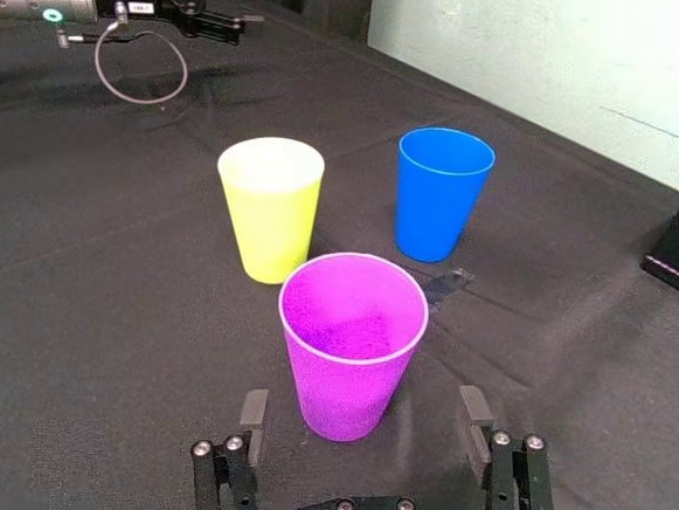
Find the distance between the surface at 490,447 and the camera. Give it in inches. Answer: 6.0in
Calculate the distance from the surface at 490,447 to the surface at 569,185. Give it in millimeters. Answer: 362mm
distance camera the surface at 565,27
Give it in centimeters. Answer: 73.0cm
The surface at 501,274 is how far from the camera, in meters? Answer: 0.340m
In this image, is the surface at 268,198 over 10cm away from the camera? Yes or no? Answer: yes
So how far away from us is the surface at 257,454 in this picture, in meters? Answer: 0.149m
